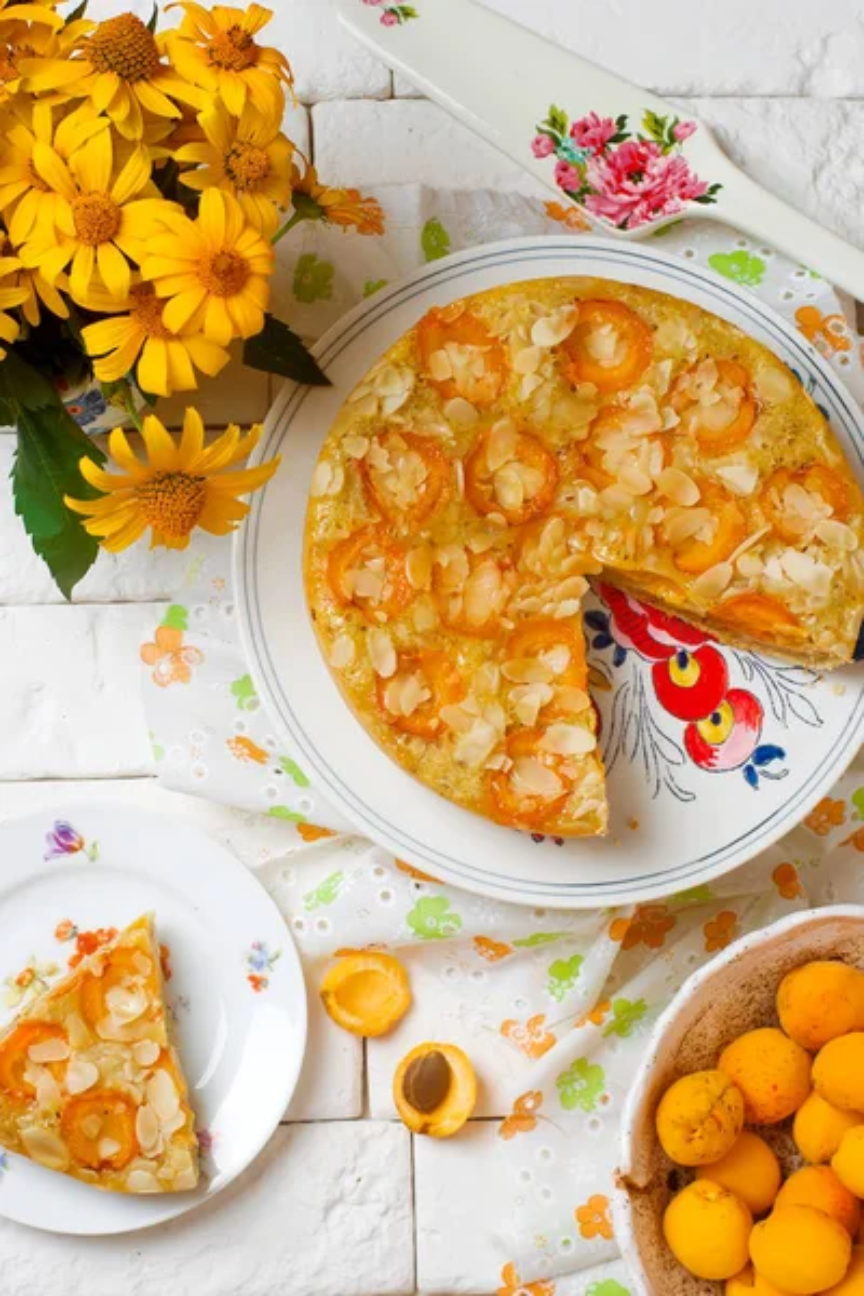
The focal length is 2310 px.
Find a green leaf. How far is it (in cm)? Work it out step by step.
Position in the image: (50, 487)
Opposite edges: (24, 366), (70, 597)
Apparent span = sqrt((70 - 24)^2 + (597 - 366)^2) = 236 px
Physical span ≈ 9.0 cm
Distance = focal length * physical span / apparent span = 2310 * 9.0 / 236 = 88.1 cm
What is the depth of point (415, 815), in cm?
92.5
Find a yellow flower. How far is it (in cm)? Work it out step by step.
Position in the image: (171, 487)
Opposite edges: (74, 510), (277, 459)
Apparent span = sqrt((277 - 74)^2 + (510 - 459)^2) = 209 px
Physical span ≈ 7.6 cm
Distance = focal length * physical span / apparent span = 2310 * 7.6 / 209 = 84.0 cm
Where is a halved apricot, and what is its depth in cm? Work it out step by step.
Position in the image: (461, 355)
Opposite edges: (430, 312), (493, 400)
Apparent span = sqrt((493 - 430)^2 + (400 - 312)^2) = 108 px
Physical span ≈ 4.3 cm
Distance = focal length * physical span / apparent span = 2310 * 4.3 / 108 = 92.0 cm
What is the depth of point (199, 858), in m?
0.95
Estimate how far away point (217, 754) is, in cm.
96.1
